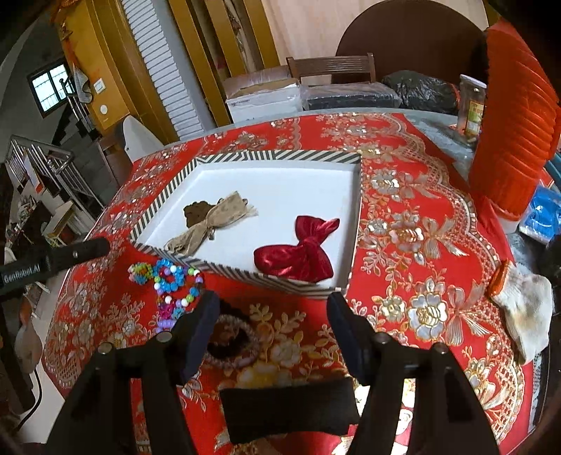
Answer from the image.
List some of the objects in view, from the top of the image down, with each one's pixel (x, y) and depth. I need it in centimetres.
- brown wooden chair: [299, 68], 68.7 cm
- brown wooden chair: [110, 147], 100.0 cm
- beige fabric bow: [232, 208], 27.9 cm
- brown scrunchie: [195, 212], 30.5 cm
- red velvet bow: [306, 261], 21.1 cm
- colorful beaded bracelet: [163, 268], 27.7 cm
- colorful beaded bracelet: [140, 273], 26.2 cm
- white striped box lid: [312, 290], 18.7 cm

